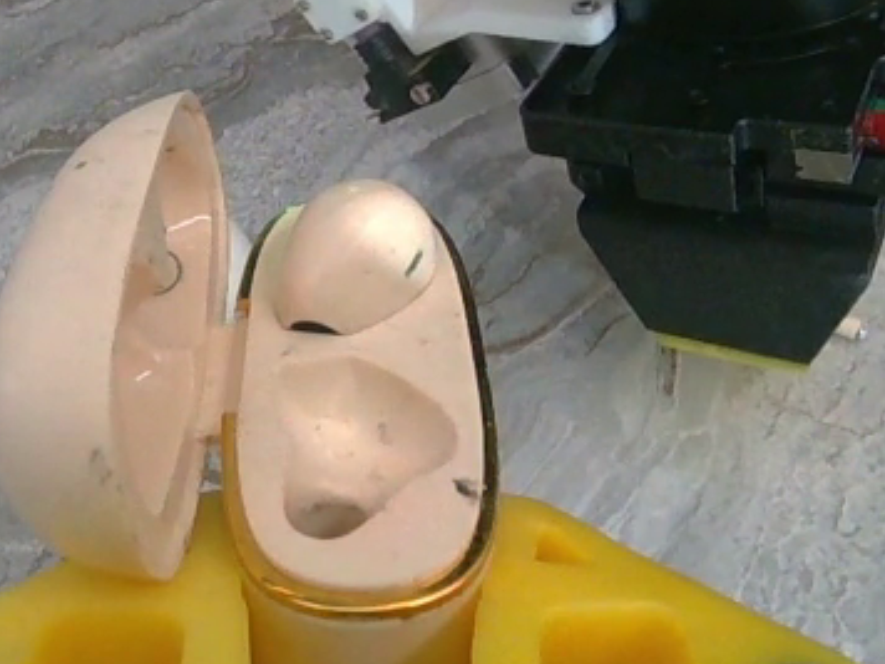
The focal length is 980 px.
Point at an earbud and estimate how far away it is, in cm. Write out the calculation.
Position in the image: (364, 242)
Edge pixels: (349, 333), (367, 183)
Size in pixels = √((367 - 349)² + (333 - 183)²) = 151 px
True size ≈ 1.3 cm
Depth = focal length · true size / size in pixels = 980 · 1.3 / 151 = 8.4 cm
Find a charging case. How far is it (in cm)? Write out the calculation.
Position in the image: (120, 371)
Edge pixels: (0, 298), (492, 526)
Size in pixels = √((492 - 0)² + (526 - 298)²) = 542 px
True size ≈ 4.0 cm
Depth = focal length · true size / size in pixels = 980 · 4.0 / 542 = 7.2 cm
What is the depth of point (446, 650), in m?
0.073
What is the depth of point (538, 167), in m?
0.305
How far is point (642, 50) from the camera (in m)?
0.179
